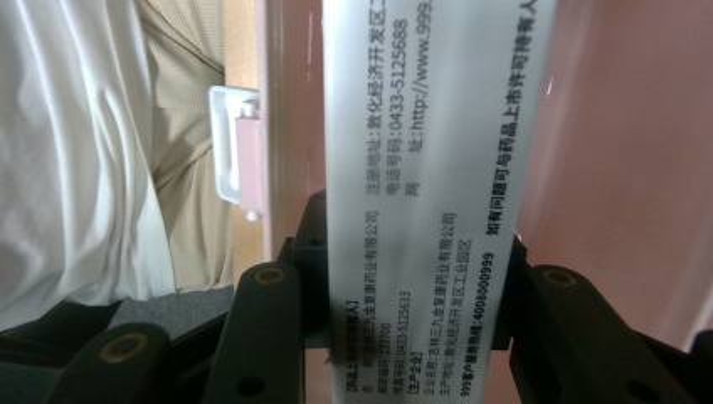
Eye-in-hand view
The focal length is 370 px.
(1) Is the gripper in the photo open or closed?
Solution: The gripper is closed around the item that it is holding.
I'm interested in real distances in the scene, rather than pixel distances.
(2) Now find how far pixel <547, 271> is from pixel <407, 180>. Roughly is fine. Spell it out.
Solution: thirty-eight millimetres
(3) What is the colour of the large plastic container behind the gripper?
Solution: Pink
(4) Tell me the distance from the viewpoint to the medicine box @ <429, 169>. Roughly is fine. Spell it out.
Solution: sixty-two millimetres
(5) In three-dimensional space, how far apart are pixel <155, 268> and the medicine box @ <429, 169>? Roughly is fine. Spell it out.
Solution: three hundred forty-six millimetres
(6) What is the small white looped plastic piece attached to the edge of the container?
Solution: A latch or clasp
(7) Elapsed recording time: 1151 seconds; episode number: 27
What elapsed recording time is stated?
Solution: The stated elapsed recording time is 1151 seconds.
